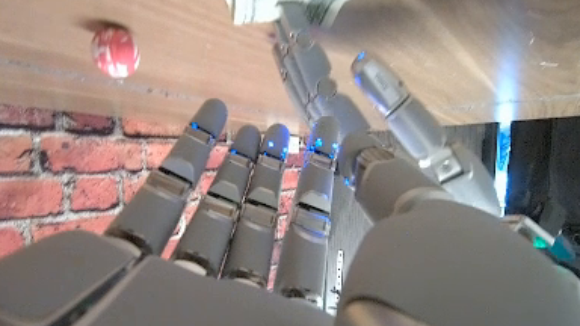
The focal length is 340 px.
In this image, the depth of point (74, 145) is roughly 618 millimeters.
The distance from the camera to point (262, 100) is 522 millimeters.
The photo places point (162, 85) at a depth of 431 millimeters.
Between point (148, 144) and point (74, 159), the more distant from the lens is point (148, 144).
